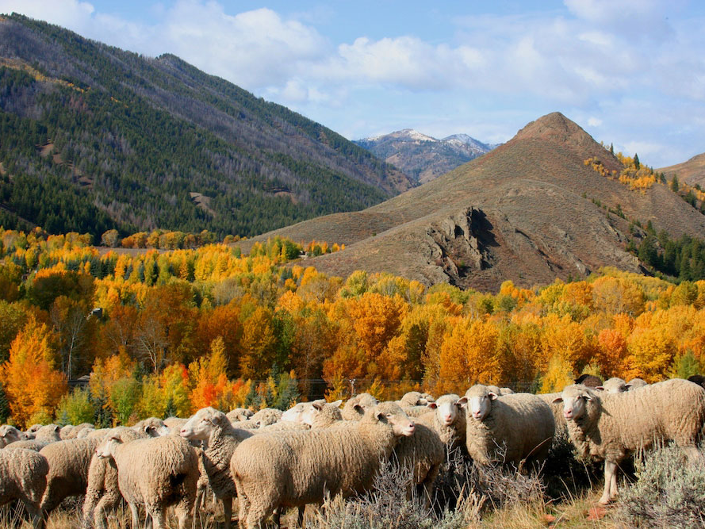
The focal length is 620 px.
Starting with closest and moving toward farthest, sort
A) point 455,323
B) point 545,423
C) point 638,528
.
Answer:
point 638,528
point 545,423
point 455,323

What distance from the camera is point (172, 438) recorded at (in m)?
10.7

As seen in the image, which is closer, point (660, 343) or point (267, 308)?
point (660, 343)

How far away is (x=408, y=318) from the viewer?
57796 mm

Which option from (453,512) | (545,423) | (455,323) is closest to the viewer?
(453,512)

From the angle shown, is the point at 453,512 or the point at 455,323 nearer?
the point at 453,512

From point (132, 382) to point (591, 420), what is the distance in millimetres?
40558

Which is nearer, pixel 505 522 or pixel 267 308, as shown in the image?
pixel 505 522

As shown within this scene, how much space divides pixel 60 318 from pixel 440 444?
56486 mm

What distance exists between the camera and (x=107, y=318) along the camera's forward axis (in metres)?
69.9

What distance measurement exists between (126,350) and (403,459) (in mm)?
50427

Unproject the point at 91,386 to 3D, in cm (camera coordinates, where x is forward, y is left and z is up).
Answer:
(4755, 1983, -930)

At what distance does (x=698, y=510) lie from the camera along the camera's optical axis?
729cm

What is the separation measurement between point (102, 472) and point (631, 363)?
49.4m

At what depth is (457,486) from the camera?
10.8 metres

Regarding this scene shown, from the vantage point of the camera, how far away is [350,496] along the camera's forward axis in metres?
9.82

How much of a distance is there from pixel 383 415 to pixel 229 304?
2177 inches

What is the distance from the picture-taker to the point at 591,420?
1068cm

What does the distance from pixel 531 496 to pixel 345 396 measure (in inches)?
1505

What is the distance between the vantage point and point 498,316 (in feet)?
232

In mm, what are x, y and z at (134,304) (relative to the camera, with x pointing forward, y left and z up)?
(72688, 25382, -4725)

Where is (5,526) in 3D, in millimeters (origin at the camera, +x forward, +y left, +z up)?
(10651, 5896, -4447)

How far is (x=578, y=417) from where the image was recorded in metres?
10.7
